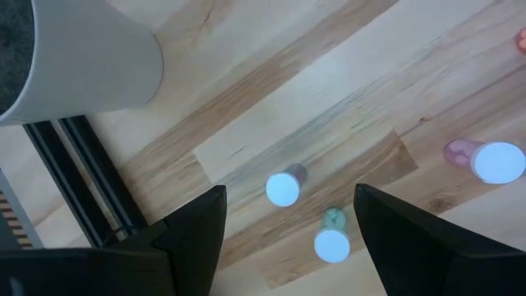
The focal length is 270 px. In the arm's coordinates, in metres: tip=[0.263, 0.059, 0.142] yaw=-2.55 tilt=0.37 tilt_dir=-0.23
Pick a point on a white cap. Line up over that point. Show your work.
White cap: at (497, 159)
Spot straight below the gripper: (317, 157)
Offset right in the picture ≈ 0.116 m
Offset up in the picture ≈ 0.009 m
Picture right, in the arm's axes = (cos(yaw), sin(yaw)) = (cos(-2.55), sin(-2.55)) = (-0.830, -0.558)
Picture up, in the arm's axes = (-sin(yaw), cos(yaw)) = (0.558, -0.830)
Move = offset right · picture right + offset up · picture up = 0.116 · (-0.830, -0.558) + 0.009 · (0.558, -0.830) = (-0.091, -0.072) m
Goal = tip + move = (0.263, 0.059) + (-0.091, -0.072) = (0.172, -0.013) m
Length of the move = √((-0.091)² + (-0.072)²) = 0.116 m
Lined up to begin with (within 0.02 m)? 0.116 ≥ 0.02, so no
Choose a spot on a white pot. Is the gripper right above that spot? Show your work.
White pot: at (95, 72)
Spot straight below the gripper: (317, 157)
Offset right in the picture ≈ -0.168 m
Offset up in the picture ≈ 0.073 m
Picture right, in the arm's axes = (cos(yaw), sin(yaw)) = (cos(-2.55), sin(-2.55)) = (-0.830, -0.558)
Picture up, in the arm's axes = (-sin(yaw), cos(yaw)) = (0.558, -0.830)
Move = offset right · picture right + offset up · picture up = -0.168 · (-0.830, -0.558) + 0.073 · (0.558, -0.830) = (0.180, 0.033) m
Goal = tip + move = (0.263, 0.059) + (0.180, 0.033) = (0.443, 0.092) m
Length of the move = √(0.180² + 0.033²) = 0.183 m
Lined up (within 0.02 m)? 0.183 ≥ 0.02, so no
